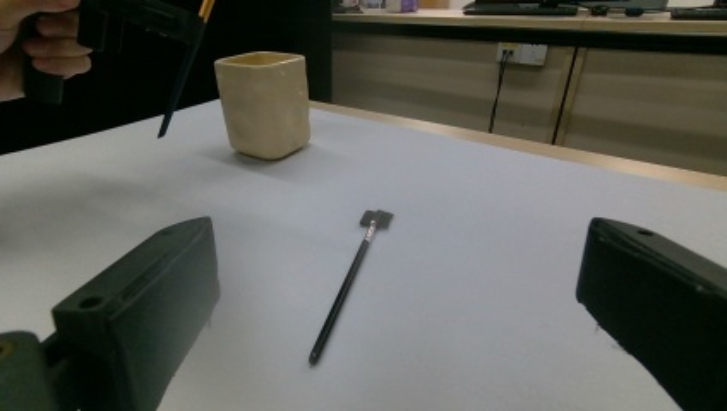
Query: Who is nearer to the camera, the cup or the black brush?
Result: the black brush
Query: Planning a pinch grasp: is the cup narrower than the 5 centimeters finger gap? Answer yes or no.
Result: no
